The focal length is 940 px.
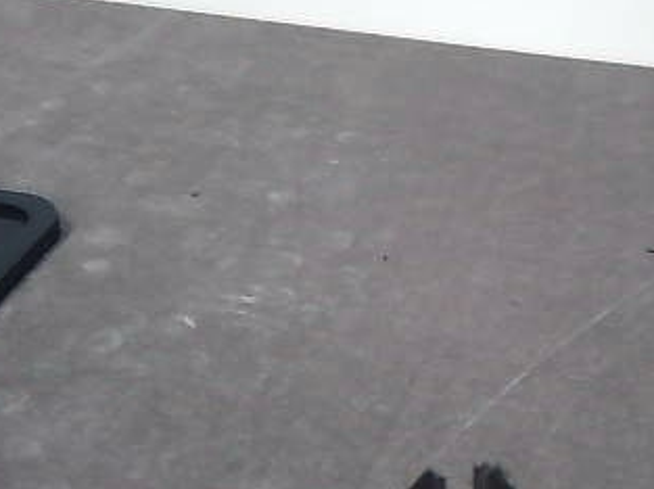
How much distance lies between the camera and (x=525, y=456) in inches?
12.49

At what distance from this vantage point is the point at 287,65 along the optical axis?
649 mm

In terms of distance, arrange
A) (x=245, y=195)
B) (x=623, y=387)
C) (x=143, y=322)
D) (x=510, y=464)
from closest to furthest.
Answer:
(x=510, y=464), (x=623, y=387), (x=143, y=322), (x=245, y=195)

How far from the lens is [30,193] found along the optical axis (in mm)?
475

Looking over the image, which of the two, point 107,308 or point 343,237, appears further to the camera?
point 343,237

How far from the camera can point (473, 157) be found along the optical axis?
533mm

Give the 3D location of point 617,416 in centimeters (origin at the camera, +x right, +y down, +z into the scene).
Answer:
(10.6, 6.3, 33.5)

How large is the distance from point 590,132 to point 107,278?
31.2 cm

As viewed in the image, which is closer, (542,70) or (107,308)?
(107,308)

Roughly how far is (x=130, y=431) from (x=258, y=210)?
6.45 inches

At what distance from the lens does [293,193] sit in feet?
1.592

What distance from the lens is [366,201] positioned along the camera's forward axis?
481 mm

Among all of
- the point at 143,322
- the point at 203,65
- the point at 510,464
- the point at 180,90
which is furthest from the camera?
the point at 203,65

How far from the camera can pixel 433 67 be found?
0.665 m

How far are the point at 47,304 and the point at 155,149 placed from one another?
0.151 metres

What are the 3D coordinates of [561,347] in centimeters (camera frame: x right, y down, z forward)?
(9.4, 4.2, 37.4)

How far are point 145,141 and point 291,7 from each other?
24.3cm

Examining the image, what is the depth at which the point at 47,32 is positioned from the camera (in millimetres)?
679

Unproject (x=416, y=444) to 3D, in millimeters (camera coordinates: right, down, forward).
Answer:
(31, 69, 322)

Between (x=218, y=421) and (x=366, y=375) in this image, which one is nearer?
(x=218, y=421)

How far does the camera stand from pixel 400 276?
0.418 meters

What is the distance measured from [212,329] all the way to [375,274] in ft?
0.261

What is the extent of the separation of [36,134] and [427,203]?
0.214 meters
